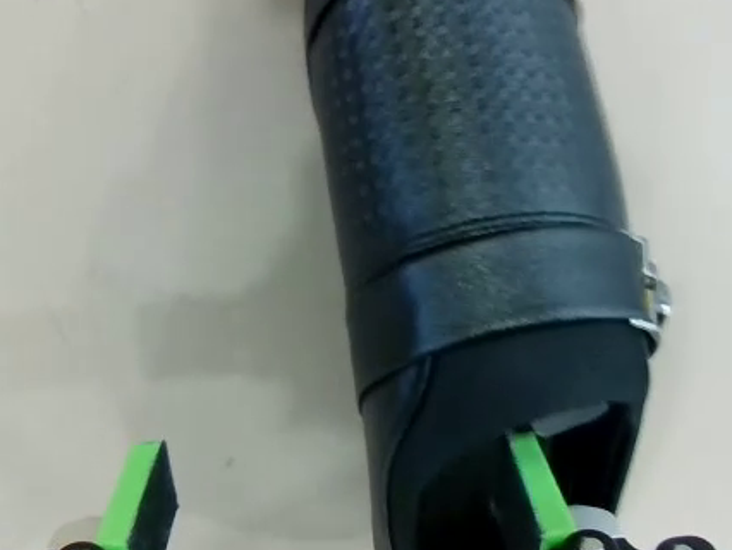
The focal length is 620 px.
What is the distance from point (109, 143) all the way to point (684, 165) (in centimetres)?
20.8

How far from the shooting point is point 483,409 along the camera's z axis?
0.125 meters

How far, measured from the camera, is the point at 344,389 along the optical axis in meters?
0.221

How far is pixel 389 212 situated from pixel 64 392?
0.142 m

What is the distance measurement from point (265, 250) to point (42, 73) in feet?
0.310

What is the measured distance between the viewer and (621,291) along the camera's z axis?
0.132m

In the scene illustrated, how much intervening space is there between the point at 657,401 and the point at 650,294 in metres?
0.131

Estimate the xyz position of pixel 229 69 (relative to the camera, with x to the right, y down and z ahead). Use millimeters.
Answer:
(-42, -64, 185)

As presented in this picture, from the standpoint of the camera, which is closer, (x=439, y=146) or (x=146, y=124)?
(x=439, y=146)

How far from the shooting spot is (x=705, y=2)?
202mm

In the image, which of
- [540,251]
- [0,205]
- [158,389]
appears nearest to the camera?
[540,251]

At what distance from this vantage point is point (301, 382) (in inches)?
8.60

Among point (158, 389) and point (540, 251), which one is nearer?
point (540, 251)

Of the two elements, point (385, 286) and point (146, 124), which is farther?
point (146, 124)

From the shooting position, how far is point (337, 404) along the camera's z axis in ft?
0.731

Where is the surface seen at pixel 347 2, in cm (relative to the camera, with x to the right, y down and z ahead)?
(-0.4, -7.0, 15.1)

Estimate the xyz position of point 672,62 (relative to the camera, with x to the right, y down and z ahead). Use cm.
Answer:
(11.6, -7.9, 20.7)

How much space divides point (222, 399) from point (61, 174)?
96 millimetres

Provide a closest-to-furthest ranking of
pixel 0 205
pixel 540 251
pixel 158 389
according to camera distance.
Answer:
pixel 540 251
pixel 0 205
pixel 158 389

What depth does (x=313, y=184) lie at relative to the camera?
19.9cm

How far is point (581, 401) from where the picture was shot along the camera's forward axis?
12.4 cm

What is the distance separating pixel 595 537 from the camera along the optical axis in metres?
0.096

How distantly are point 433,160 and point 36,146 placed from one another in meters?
0.129
